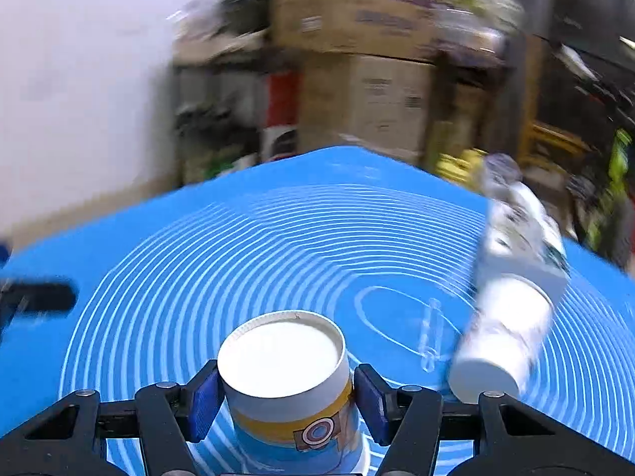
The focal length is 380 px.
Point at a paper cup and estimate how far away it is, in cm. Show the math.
Location: (282, 363)
Opposite edges: (228, 408), (352, 385)
Size in pixels = sqrt((352 - 228)**2 + (408 - 385)**2) = 126 px
True size ~ 4.4 cm
Depth = focal length * true size / size in pixels = 380 * 4.4 / 126 = 13.3 cm
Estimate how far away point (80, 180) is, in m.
1.181
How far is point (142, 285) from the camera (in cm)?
32.0
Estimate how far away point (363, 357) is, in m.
0.270
